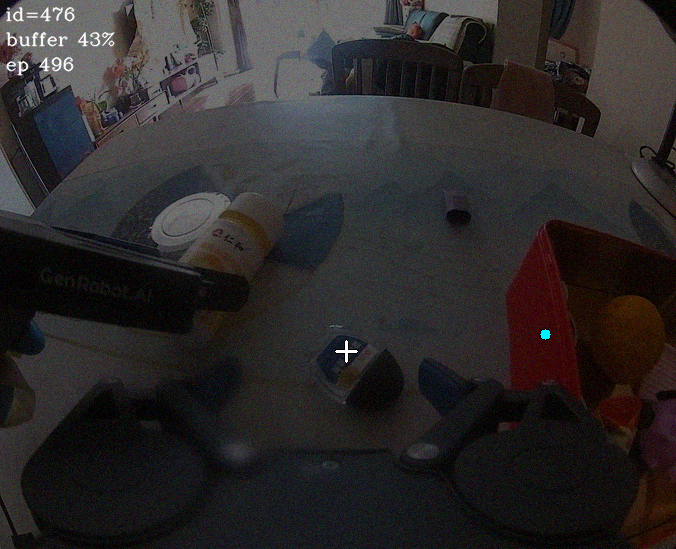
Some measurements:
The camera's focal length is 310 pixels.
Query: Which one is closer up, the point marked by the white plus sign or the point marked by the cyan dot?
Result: point marked by the cyan dot
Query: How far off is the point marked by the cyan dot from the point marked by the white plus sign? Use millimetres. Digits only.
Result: 101
